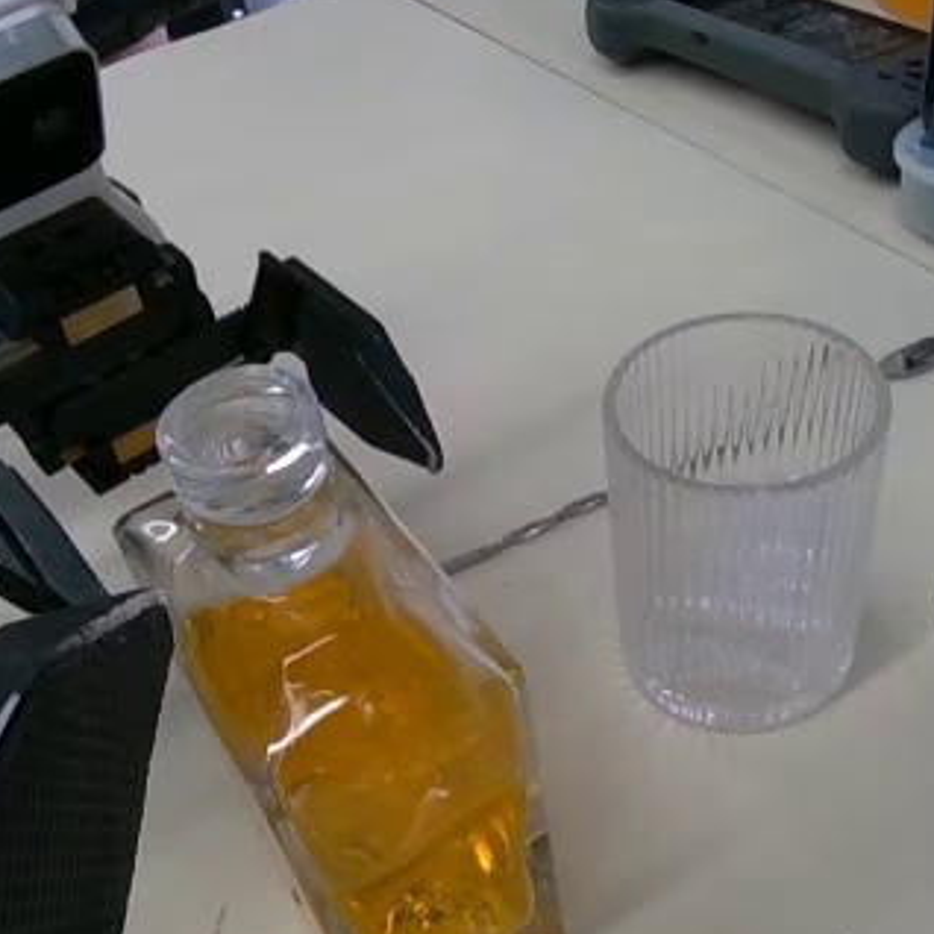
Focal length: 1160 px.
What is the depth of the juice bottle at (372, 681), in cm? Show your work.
Actual size ~ 5.1 cm
Edge pixels: (233, 756), (479, 625)
Size in pixels = sqrt((479 - 233)**2 + (756 - 625)**2) = 279 px
Depth = focal length * actual size / size in pixels = 1160 * 5.1 / 279 = 21.2 cm
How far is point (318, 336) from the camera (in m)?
0.283
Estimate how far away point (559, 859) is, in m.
0.298
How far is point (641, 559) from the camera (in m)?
0.292
